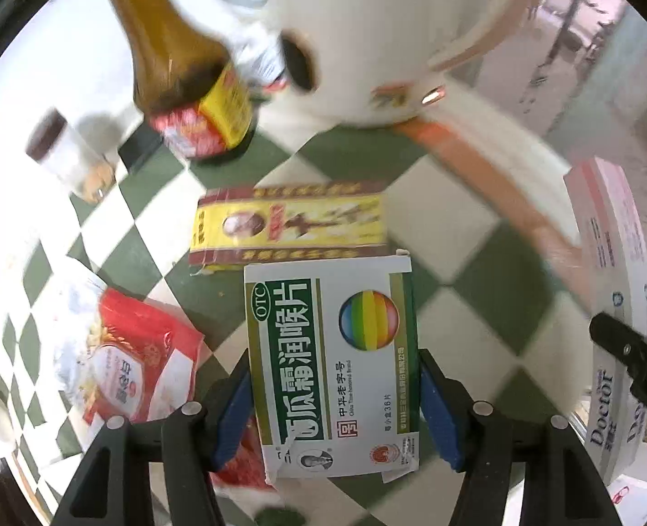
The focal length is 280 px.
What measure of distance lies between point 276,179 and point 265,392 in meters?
0.229

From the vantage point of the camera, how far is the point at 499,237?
0.756ft

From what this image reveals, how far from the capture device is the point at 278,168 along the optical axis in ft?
0.940

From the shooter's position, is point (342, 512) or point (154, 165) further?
point (154, 165)

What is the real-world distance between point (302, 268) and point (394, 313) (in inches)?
1.62

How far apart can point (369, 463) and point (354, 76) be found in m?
0.299

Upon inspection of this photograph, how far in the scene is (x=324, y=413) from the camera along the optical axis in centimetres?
10.1

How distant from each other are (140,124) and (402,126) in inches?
14.95

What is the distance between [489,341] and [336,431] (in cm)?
17.0

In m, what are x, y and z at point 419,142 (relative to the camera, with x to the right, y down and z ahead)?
(0.106, -0.136, 0.278)

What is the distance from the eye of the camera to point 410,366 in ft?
0.343

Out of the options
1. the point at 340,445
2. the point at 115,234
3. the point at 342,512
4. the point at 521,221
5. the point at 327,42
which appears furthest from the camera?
the point at 115,234

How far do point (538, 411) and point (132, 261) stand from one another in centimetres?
44.8

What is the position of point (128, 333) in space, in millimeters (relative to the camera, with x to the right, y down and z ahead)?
(-207, 70, 235)

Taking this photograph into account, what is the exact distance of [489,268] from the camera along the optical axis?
0.222 m

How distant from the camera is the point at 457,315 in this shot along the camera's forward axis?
8.37 inches

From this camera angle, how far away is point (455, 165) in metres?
0.263

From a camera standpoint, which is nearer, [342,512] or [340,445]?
[340,445]

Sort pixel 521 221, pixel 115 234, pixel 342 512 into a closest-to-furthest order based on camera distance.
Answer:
pixel 342 512
pixel 521 221
pixel 115 234

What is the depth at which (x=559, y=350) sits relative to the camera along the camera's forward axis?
7.41 inches

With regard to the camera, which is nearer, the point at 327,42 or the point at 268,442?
the point at 268,442

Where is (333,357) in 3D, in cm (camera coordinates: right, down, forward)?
(0.4, 3.7, 10.5)

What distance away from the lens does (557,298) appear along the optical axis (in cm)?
20.5
